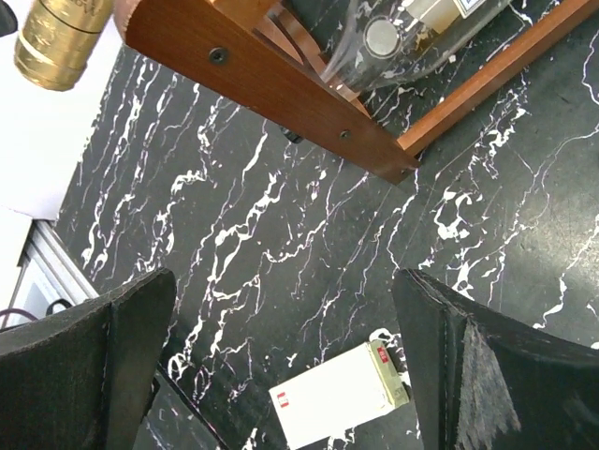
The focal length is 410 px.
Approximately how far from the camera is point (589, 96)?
0.937 feet

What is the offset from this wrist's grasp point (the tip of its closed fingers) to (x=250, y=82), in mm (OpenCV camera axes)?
(-17, -82, 31)

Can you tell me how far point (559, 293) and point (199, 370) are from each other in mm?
373

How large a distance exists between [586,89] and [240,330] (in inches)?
14.90

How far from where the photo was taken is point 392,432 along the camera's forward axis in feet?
1.111

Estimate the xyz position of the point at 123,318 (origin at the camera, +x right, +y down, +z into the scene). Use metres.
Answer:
(-0.046, 0.024, 0.106)

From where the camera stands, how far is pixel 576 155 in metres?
0.287

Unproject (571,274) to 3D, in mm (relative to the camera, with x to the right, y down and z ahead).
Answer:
(192, 35, 281)

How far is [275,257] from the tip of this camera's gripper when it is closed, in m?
0.278

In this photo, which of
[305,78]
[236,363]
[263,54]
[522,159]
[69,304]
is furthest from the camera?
[69,304]

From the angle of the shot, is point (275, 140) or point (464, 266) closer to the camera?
point (464, 266)

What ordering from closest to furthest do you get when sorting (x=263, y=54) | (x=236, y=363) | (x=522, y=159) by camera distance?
(x=263, y=54) → (x=522, y=159) → (x=236, y=363)

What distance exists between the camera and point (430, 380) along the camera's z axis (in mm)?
110

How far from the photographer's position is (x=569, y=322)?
278 mm

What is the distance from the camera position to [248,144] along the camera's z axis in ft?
1.518

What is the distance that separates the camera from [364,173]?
14.91 inches

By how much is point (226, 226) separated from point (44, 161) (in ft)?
1.342

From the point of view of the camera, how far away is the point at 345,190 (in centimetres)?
38.8

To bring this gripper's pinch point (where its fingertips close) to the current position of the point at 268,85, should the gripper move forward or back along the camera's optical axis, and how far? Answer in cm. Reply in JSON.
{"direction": "forward", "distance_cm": 3.8}

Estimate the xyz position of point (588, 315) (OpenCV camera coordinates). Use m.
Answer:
(0.199, 0.062, 0.273)

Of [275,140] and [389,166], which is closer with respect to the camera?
[389,166]

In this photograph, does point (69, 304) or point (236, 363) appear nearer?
point (236, 363)

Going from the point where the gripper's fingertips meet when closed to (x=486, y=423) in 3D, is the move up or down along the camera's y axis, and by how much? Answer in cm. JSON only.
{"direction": "down", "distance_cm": 2.0}

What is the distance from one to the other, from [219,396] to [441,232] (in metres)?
0.300

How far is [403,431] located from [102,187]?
0.533 m

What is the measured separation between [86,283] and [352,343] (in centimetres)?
45.1

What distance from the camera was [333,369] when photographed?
33.7 centimetres
